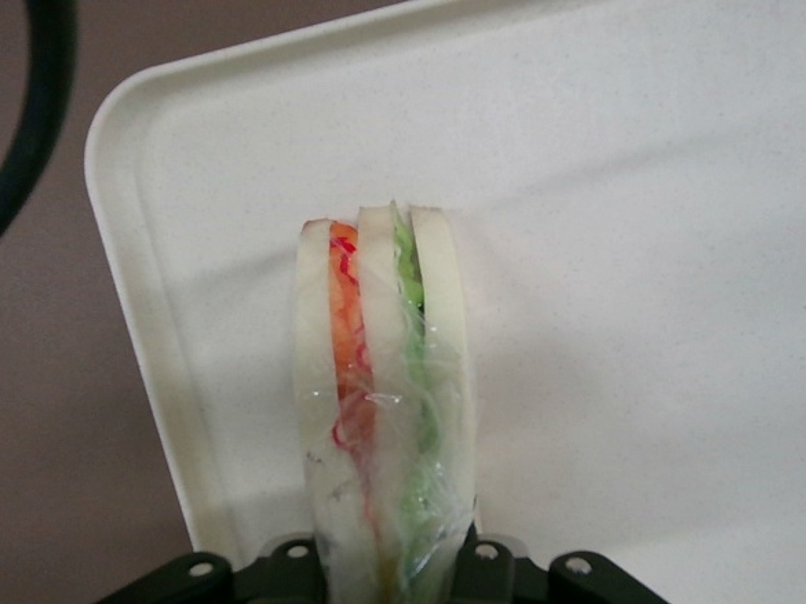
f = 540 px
In the wrist view, how should the gripper be shifted to sit in line with the sandwich at [380, 400]? A rough figure will do.
0 centimetres to the left / 4 centimetres up
